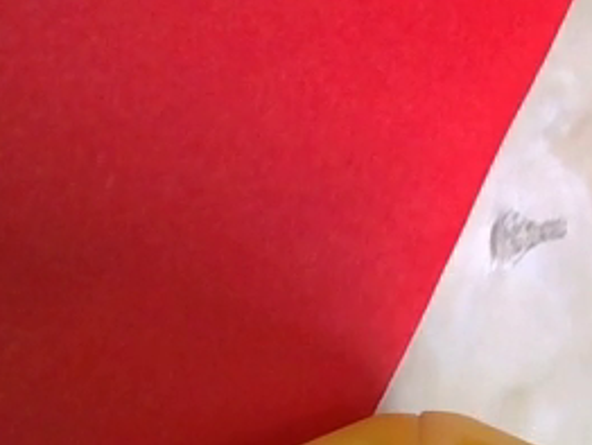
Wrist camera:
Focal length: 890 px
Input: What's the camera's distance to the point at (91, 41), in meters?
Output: 0.076 meters
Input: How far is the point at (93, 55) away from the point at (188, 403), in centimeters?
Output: 3.3 centimeters
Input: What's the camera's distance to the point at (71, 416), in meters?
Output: 0.079 meters
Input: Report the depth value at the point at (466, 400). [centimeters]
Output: 10.6 centimeters
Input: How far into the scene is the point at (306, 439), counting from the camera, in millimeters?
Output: 93 millimeters
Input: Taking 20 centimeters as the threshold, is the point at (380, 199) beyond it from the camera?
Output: no
